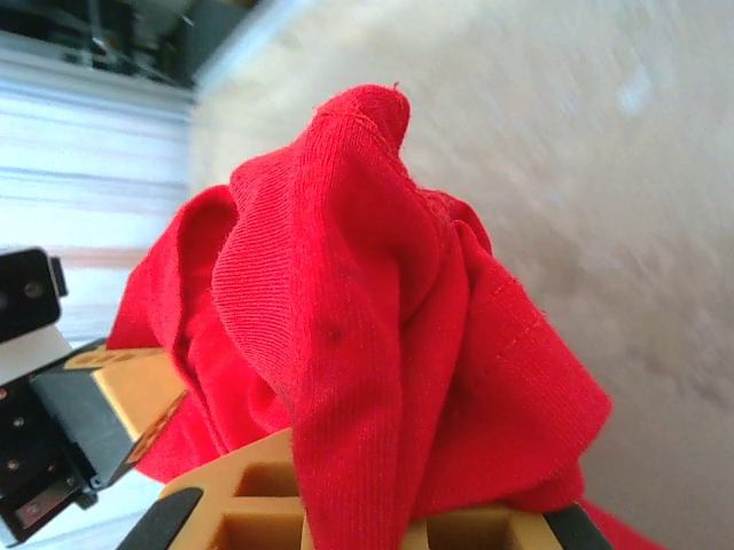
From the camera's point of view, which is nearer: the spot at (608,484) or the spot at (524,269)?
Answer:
The spot at (608,484).
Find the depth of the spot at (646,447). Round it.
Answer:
0.18 m.
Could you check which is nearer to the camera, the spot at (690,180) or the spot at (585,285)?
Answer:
The spot at (690,180).
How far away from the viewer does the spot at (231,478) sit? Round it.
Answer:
0.07 m.
